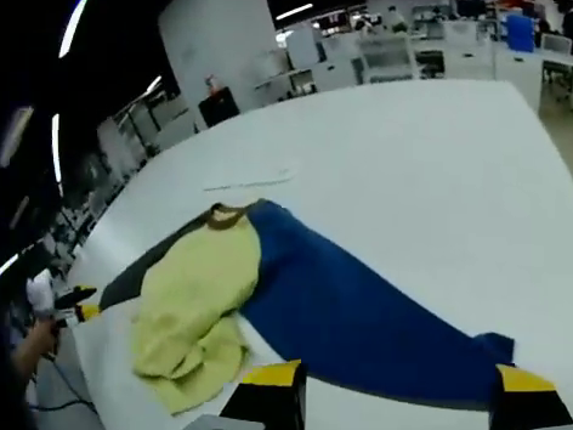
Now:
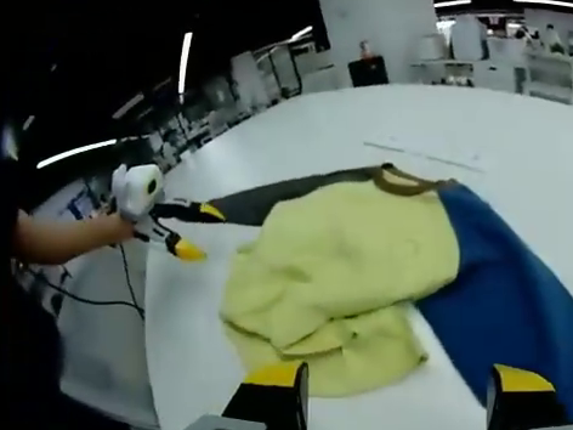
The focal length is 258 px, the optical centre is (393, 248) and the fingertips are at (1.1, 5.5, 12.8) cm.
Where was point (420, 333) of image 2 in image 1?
[244, 331]
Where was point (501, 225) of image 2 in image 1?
[296, 224]
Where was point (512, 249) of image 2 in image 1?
[303, 241]
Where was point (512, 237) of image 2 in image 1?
[304, 231]
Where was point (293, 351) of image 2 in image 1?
[176, 375]
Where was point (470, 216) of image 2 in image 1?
[270, 226]
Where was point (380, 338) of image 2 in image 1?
[223, 346]
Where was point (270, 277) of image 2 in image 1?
[153, 330]
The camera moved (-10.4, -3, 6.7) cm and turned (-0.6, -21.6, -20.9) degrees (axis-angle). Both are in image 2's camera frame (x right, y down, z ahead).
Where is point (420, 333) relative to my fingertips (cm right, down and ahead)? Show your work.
Same point in image 1: (244, 331)
Lens distortion: too large to triangulate
Estimated depth ~ 20.6 cm
Right of the camera ~ 2.3 cm
Down from the camera ~ 7.0 cm
Offset = (right, down, depth) - fingertips = (2.3, 7.0, 20.6) - (1.1, 5.5, 12.8) = (1.2, 1.5, 7.8) cm
Between the fingers? no
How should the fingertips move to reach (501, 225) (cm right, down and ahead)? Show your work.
Same point in image 1: (296, 224)
Lens distortion: too large to triangulate
Estimated depth ~ 26.1 cm
Right of the camera ~ 11.8 cm
Down from the camera ~ -2.5 cm
Offset = (right, down, depth) - fingertips = (11.8, -2.5, 26.1) - (1.1, 5.5, 12.8) = (10.7, -8.0, 13.3) cm
Between the fingers? no
